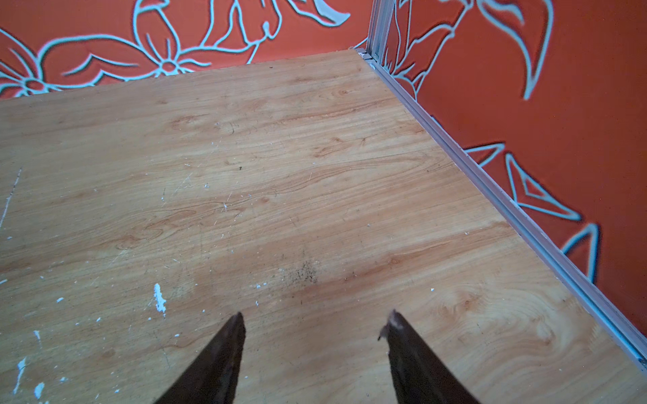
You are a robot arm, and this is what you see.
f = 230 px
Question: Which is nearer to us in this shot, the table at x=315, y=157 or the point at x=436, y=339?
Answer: point at x=436, y=339

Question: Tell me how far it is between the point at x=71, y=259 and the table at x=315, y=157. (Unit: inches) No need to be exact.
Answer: 11

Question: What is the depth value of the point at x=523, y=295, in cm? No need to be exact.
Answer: 21

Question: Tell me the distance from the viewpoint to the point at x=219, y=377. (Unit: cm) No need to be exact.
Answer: 7

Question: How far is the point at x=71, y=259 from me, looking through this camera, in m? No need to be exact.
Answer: 0.23

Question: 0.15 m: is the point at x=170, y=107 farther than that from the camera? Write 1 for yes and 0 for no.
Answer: 1

